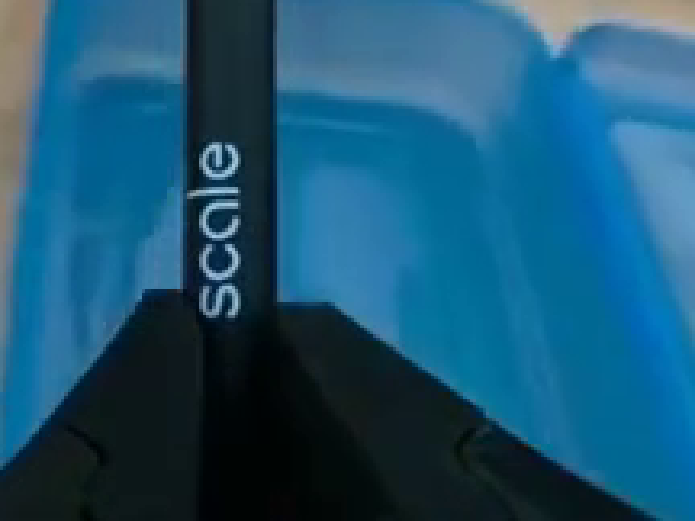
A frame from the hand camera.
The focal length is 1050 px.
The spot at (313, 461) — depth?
Roughly 8.3 cm from the viewpoint.

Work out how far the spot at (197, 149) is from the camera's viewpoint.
Depth: 10.0 cm.

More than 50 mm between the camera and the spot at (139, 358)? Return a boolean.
True

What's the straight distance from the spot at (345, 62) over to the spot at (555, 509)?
Roughly 25.7 cm in a straight line.

